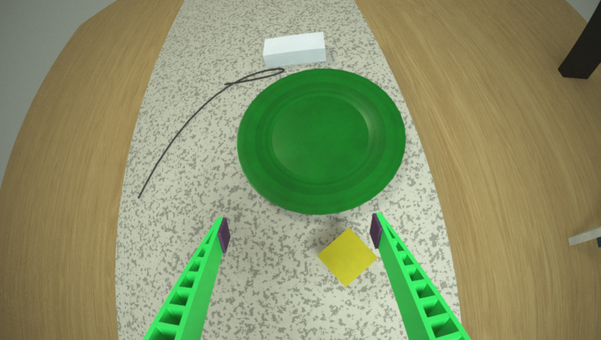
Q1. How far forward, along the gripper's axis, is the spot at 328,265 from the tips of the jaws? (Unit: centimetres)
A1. About 7.2 centimeters.

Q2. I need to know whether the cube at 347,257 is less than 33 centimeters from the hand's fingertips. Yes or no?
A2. Yes.

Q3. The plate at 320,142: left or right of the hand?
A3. Right.

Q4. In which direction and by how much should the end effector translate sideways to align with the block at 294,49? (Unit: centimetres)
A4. 0.2 centimeters to the left.

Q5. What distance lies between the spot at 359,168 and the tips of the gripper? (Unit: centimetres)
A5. About 22.4 centimeters.

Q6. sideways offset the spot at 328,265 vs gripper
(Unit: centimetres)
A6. 3.3 centimeters to the right.

